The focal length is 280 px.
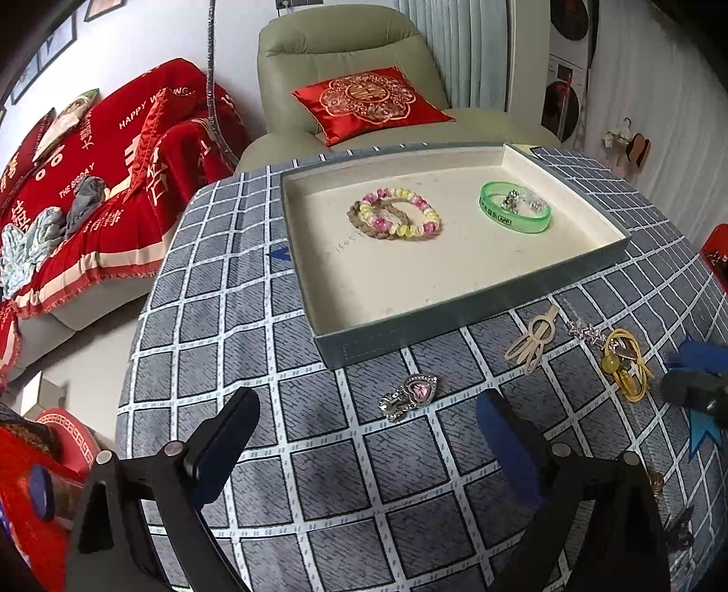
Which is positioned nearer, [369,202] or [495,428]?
[495,428]

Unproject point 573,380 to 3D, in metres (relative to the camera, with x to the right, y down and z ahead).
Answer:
(0.128, 0.043, 0.136)

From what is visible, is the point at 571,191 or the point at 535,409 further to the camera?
the point at 571,191

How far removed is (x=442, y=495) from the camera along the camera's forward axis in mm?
110

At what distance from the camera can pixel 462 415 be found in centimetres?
13.4

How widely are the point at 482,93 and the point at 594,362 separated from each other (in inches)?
49.03

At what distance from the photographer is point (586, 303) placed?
0.556 ft

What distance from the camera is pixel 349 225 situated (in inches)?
9.27

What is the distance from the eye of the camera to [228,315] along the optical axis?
0.19 metres

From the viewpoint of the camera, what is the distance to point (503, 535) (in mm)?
91

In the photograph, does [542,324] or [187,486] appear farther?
[542,324]

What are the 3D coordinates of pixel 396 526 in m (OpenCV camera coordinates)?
(0.014, 0.100, 0.102)

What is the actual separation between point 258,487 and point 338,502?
42mm

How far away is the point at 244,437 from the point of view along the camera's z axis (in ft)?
0.31

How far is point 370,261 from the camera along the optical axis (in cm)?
20.5

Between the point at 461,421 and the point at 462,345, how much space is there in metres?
0.05

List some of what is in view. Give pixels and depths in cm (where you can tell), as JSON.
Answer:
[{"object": "beige hair clip", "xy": [532, 339], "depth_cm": 15.3}, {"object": "red cushion", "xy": [369, 102], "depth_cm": 69.5}, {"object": "yellow cord bracelet", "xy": [626, 364]}, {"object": "red-covered sofa", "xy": [113, 148]}, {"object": "pink-and-yellow bead bracelet", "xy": [400, 213]}, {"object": "silver heart brooch", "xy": [408, 393], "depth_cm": 14.4}]

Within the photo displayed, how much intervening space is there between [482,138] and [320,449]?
2.683 ft
